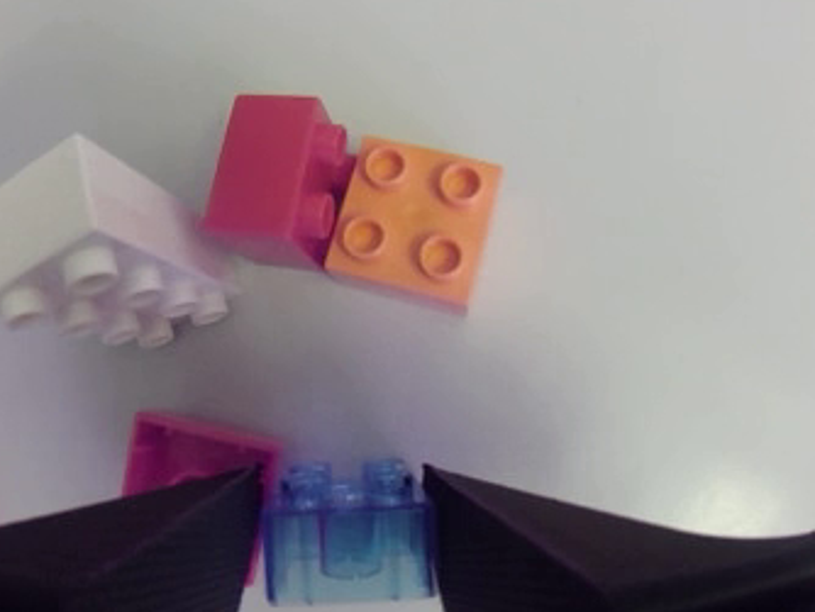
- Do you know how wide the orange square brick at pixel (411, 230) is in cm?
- 3.0 cm
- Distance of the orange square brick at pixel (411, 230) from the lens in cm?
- 11.1 cm
